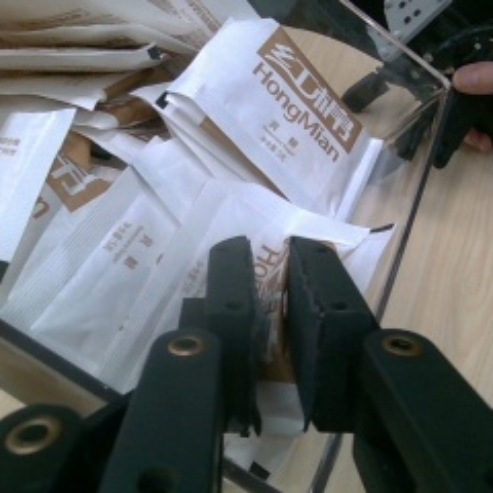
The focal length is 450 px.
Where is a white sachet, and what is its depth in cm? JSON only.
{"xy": [253, 87], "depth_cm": 13.0}
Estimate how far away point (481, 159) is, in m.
0.394
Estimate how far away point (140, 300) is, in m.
0.109
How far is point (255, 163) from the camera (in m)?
0.128
